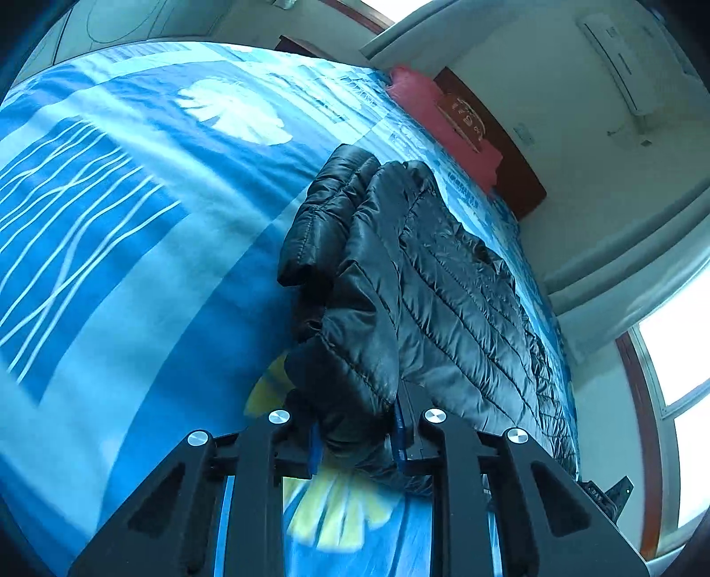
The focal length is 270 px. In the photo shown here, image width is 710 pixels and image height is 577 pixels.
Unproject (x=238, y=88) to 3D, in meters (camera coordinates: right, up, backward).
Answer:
(-0.150, 0.258, -0.237)

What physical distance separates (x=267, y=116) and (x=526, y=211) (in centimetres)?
195.2

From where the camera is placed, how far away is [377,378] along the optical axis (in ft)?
0.293

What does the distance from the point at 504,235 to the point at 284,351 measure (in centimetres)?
119.5

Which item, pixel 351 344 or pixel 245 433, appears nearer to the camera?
pixel 245 433

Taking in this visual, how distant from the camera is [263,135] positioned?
8.92 inches

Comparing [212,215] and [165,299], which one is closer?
[165,299]

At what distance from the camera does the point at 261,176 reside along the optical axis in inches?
7.92

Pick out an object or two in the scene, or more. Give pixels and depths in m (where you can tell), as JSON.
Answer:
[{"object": "blue patterned bedspread", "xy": [115, 231]}, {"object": "red pillow", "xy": [443, 120], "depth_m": 1.118}, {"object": "air conditioner", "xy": [621, 53]}, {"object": "dark wooden headboard", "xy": [501, 146], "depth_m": 1.407}, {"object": "black quilted puffer jacket", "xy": [443, 284]}]

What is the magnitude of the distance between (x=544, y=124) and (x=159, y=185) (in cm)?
209.0

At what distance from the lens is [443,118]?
3.666 ft

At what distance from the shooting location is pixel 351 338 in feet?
0.301

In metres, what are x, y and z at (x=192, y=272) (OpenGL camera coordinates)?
(-0.093, 0.014, -0.131)

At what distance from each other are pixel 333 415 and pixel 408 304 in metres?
0.083

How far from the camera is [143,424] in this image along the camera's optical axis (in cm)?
8.2

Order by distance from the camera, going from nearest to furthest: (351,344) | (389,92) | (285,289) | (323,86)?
(351,344)
(285,289)
(323,86)
(389,92)

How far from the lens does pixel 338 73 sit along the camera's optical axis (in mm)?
660

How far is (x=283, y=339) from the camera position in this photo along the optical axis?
0.515ft
